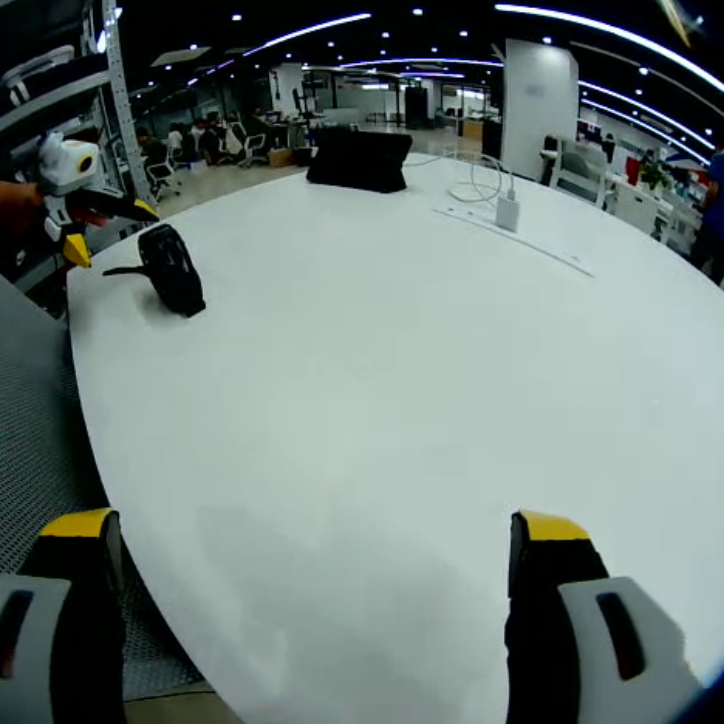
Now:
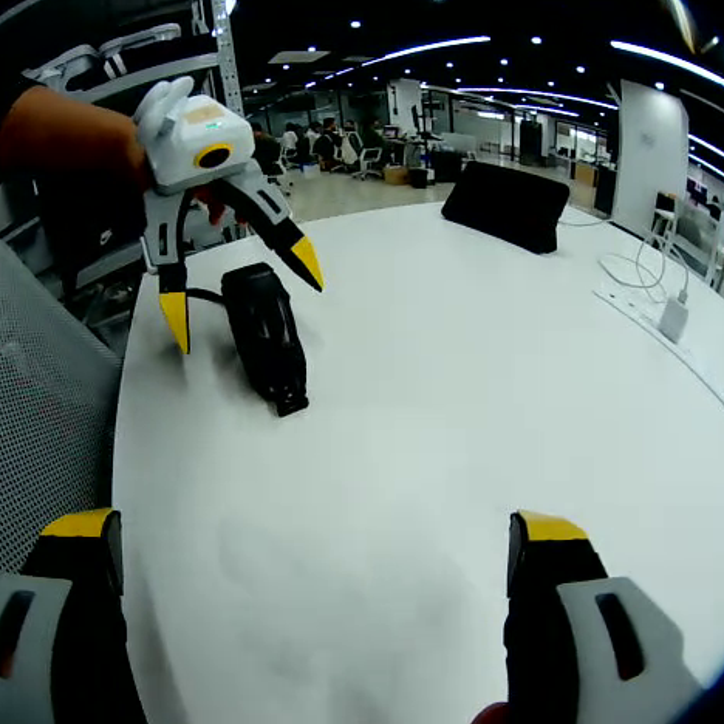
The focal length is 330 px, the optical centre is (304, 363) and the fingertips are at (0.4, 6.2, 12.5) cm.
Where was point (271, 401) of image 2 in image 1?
[182, 312]
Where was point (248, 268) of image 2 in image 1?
[154, 228]
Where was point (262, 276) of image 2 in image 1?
[164, 230]
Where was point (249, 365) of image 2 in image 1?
[162, 292]
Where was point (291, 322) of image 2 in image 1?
[187, 255]
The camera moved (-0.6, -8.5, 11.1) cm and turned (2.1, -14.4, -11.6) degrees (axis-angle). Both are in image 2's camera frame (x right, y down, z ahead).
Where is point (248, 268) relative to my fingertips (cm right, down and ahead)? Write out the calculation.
In image 1: (154, 228)
Lens distortion: too large to triangulate
Estimated depth: about 23.8 cm
Right of the camera: about -4.2 cm
Down from the camera: about -7.1 cm
From the fingertips = (right, down, depth) - fingertips = (-4.2, -7.1, 23.8) - (0.4, 6.2, 12.5) = (-4.6, -13.3, 11.3) cm
Would closing now pinch that exact spot? no
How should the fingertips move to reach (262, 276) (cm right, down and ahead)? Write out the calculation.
In image 1: (164, 230)
Lens distortion: too large to triangulate
Estimated depth: about 22.4 cm
Right of the camera: about -3.0 cm
Down from the camera: about -6.1 cm
From the fingertips = (right, down, depth) - fingertips = (-3.0, -6.1, 22.4) - (0.4, 6.2, 12.5) = (-3.4, -12.3, 9.9) cm
Would closing now pinch that exact spot? no
